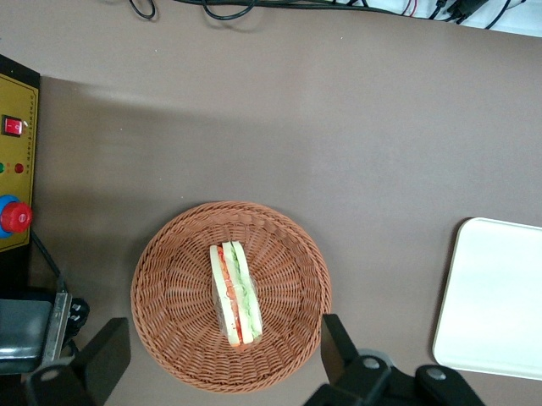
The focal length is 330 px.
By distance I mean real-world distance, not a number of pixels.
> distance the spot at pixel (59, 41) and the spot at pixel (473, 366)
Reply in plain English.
approx 85.2 centimetres
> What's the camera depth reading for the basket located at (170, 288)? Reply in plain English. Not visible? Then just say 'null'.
The basket located at (170, 288) sits about 51.7 centimetres away.
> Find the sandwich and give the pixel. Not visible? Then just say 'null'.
(235, 293)
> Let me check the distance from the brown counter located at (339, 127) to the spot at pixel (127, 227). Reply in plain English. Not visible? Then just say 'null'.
It comes to 37.2 centimetres.
